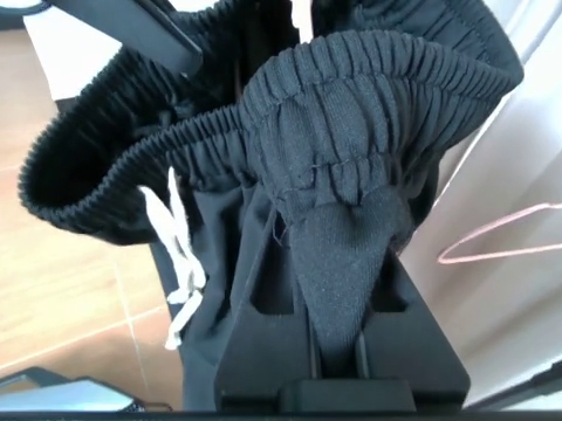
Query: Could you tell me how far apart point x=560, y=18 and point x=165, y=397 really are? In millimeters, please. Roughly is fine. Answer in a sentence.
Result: The actual distance between point x=560, y=18 and point x=165, y=397 is close to 1236 mm.
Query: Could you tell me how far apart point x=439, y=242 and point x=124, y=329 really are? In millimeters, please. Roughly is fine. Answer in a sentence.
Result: The actual distance between point x=439, y=242 and point x=124, y=329 is close to 967 mm.
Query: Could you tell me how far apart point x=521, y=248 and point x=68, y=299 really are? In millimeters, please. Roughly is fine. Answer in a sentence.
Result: The actual distance between point x=521, y=248 and point x=68, y=299 is close to 1267 mm.
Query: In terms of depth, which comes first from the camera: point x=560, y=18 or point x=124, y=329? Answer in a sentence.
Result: Out of point x=560, y=18 and point x=124, y=329, closest to the camera is point x=560, y=18.
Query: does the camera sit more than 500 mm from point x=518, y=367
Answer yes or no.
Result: Yes.
